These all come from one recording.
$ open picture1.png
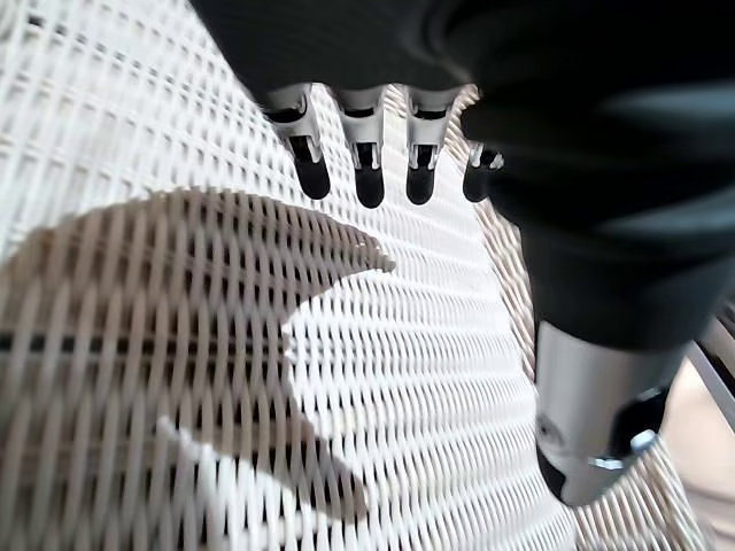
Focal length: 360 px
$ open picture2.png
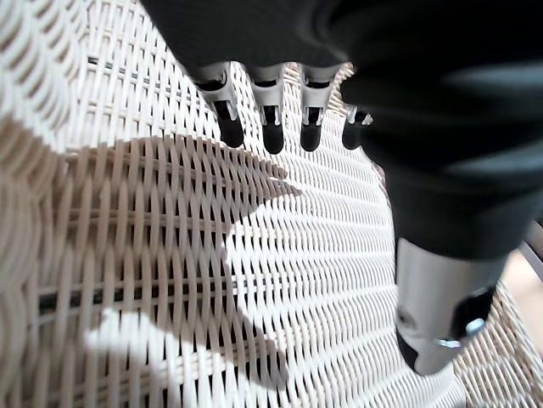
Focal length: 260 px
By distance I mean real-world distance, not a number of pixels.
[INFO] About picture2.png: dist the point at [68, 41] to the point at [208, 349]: 15.0 centimetres.
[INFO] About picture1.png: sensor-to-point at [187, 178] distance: 14.3 centimetres.
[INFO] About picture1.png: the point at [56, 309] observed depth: 10.1 centimetres.
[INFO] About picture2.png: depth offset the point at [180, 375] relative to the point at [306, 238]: -8.7 centimetres.
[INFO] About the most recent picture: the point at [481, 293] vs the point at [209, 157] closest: The point at [481, 293].
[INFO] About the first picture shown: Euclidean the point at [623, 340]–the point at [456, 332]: 17.4 centimetres.
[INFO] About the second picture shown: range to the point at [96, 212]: 11.2 centimetres.
